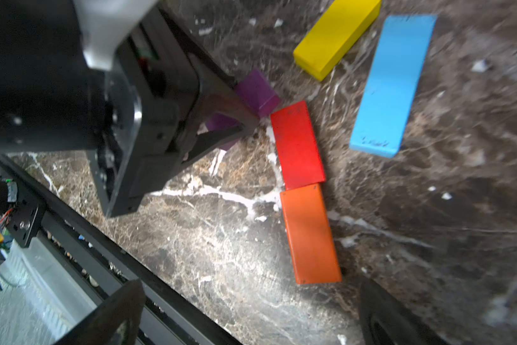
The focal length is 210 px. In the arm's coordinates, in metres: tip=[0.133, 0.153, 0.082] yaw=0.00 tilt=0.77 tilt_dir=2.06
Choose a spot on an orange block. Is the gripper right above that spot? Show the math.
Orange block: pixel (310, 233)
Going straight down, the gripper lands at: (288, 259)
Error right in the image: about 0.019 m
Error up in the image: about 0.020 m
Image right, in the arm's axes = (cos(yaw), sin(yaw)) = (cos(0.00), sin(0.00)) = (1.000, 0.000)
Image up, in the arm's axes = (-sin(yaw), cos(yaw)) = (0.000, 1.000)
Move = error right * image right + error up * image up = 0.019 * (1.000, 0.000) + 0.020 * (0.000, 1.000) = (0.019, 0.020) m
Goal = tip + move = (0.133, 0.153) + (0.019, 0.020) = (0.152, 0.173) m
Distance to move = sqrt(0.019^2 + 0.020^2) = 0.028 m
Lined up (within 0.02 m)? 0.028 >= 0.02, so no
